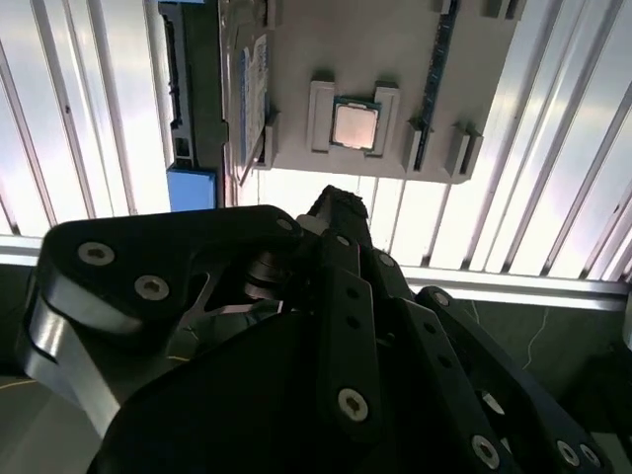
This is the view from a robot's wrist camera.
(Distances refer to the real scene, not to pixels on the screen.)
> How far is the spot at (97, 289) located from the spot at (155, 179)?
about 30.5 centimeters
> How far is the spot at (87, 195) located from the spot at (51, 113)?
about 7.5 centimeters
> How far is the spot at (499, 154) located from the spot at (51, 380)?
about 33.5 centimeters
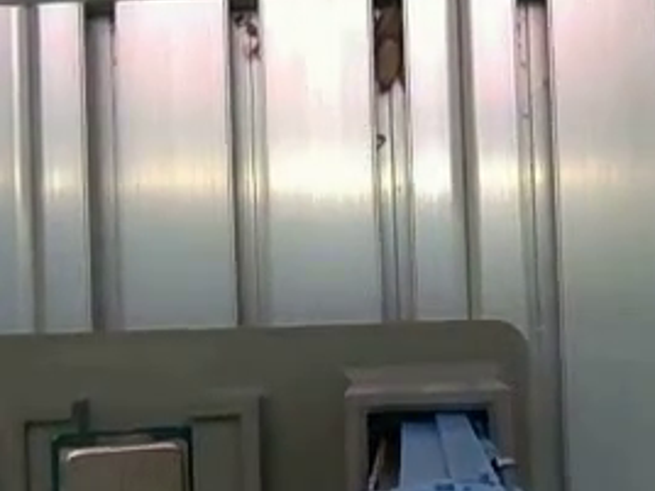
> How far is the spot at (468, 431) located from the spot at (57, 84)?
about 15.7 centimeters
> How far is the spot at (573, 267) located from the spot at (431, 379)?
about 5.7 centimeters
> How far is the spot at (463, 467) located from the spot at (607, 309)?
about 12.6 centimeters
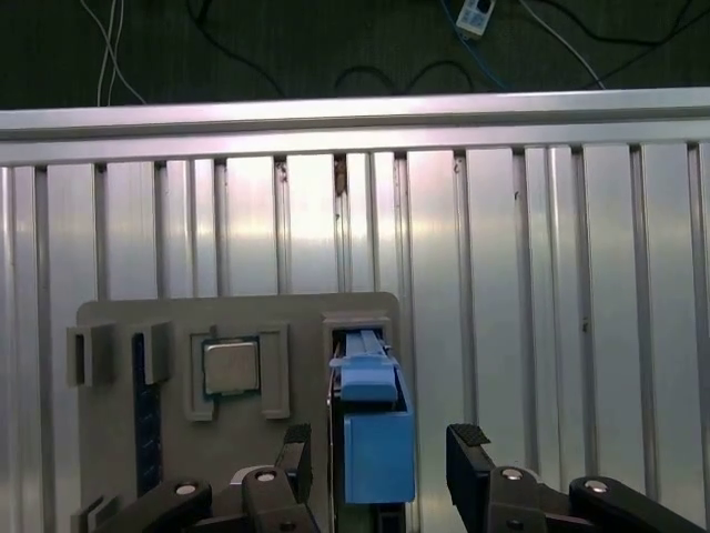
> How far is the spot at (188, 208) located from the spot at (312, 32)?
about 103.8 centimeters
> How far is the spot at (560, 430) located from the spot at (683, 82)?
about 130.2 centimeters
> How far is the spot at (707, 386) located from the spot at (476, 258)?
about 17.9 centimeters
